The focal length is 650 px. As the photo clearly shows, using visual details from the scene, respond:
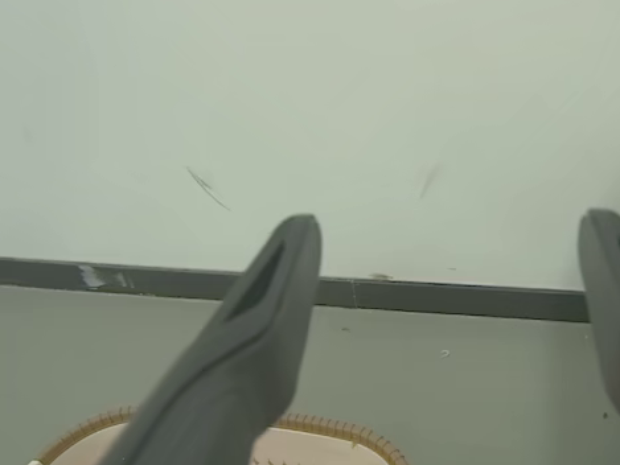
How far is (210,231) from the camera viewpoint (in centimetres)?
76.9

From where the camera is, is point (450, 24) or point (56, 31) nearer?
point (450, 24)

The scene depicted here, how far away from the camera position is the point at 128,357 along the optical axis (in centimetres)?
78.6

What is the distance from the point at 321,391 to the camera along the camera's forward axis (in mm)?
690

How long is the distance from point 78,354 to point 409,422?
1.308 feet

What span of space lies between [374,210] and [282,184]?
10.0 centimetres

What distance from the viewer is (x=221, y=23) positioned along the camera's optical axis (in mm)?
598

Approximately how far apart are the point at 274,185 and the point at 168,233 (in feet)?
0.54

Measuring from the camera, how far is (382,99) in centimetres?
59.3

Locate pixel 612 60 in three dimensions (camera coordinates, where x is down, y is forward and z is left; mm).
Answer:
(-142, 499, -248)

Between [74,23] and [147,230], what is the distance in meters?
0.25

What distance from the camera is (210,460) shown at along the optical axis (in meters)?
0.07

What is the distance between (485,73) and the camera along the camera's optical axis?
1.780ft

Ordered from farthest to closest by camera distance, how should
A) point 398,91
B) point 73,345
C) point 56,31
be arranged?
1. point 73,345
2. point 56,31
3. point 398,91

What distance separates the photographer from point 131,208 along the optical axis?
0.79 m

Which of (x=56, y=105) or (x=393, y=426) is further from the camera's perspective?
(x=56, y=105)

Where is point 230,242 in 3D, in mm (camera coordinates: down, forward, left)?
(10, 771, 86)

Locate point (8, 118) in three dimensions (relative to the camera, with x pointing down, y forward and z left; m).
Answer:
(-0.125, 0.755, 0.320)

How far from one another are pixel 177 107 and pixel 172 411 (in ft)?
2.06

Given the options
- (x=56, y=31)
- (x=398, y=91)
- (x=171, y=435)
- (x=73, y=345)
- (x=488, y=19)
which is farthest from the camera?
(x=73, y=345)

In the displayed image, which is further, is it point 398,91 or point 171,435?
point 398,91

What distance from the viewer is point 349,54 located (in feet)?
1.89

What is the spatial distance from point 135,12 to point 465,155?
331 mm
